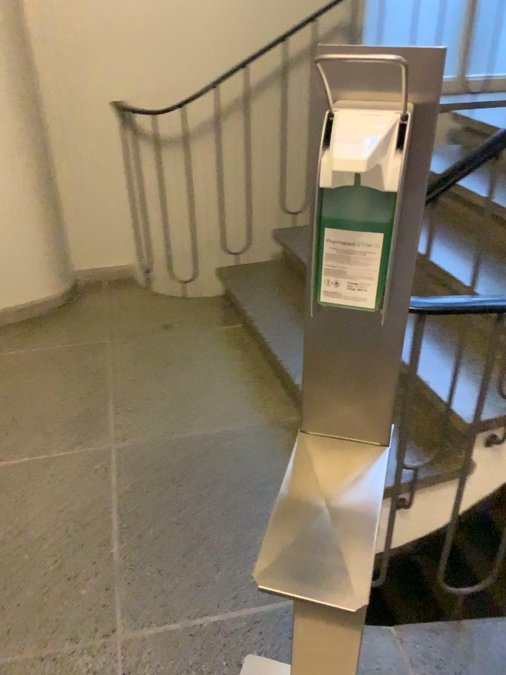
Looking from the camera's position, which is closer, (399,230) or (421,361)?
(399,230)

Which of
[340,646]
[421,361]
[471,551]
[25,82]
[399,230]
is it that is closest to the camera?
[399,230]

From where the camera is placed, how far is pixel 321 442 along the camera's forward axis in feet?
2.80

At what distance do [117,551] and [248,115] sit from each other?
2177mm

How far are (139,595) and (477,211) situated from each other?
198 centimetres

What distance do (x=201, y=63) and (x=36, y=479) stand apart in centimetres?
205

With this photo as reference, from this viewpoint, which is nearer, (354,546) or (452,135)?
(354,546)

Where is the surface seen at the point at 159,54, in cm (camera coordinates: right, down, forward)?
(-44, -132, 276)

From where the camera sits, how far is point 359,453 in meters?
0.85

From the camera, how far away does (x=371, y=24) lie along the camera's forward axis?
3.14 meters

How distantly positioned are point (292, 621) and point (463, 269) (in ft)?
4.87

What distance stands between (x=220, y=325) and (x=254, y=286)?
25 cm

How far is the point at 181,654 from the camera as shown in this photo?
144 centimetres

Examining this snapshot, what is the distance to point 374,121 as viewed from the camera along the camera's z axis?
0.58 m

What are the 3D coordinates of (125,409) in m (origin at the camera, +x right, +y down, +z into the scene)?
(-0.49, 0.28, 2.28)

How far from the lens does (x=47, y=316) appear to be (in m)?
2.91

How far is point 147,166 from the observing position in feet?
9.85

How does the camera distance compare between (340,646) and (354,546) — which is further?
(340,646)

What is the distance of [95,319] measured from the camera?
113 inches

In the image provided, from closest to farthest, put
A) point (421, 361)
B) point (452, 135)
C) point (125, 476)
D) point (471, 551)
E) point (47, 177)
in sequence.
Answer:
point (471, 551) → point (421, 361) → point (125, 476) → point (47, 177) → point (452, 135)

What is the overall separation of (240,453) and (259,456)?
2.7 inches

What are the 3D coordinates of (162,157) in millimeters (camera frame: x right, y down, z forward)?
(-462, -912, 2999)

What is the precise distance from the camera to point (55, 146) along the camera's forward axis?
9.33 feet
